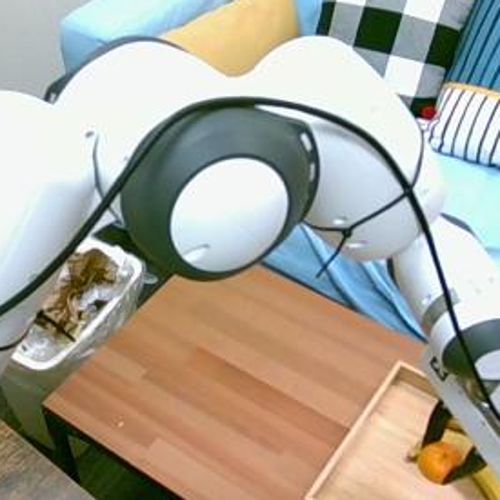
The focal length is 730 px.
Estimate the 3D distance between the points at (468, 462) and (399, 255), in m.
0.450
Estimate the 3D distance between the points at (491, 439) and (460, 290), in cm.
22.2
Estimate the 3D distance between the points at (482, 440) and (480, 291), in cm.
23.1
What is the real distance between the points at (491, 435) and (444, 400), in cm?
8.8
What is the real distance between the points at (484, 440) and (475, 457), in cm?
3.7
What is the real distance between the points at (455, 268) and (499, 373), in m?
0.112
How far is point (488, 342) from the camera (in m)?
0.689
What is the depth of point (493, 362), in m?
0.702
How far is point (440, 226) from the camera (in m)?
0.546
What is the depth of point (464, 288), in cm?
72.0
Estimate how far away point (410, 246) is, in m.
0.544
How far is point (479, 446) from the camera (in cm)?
87.0
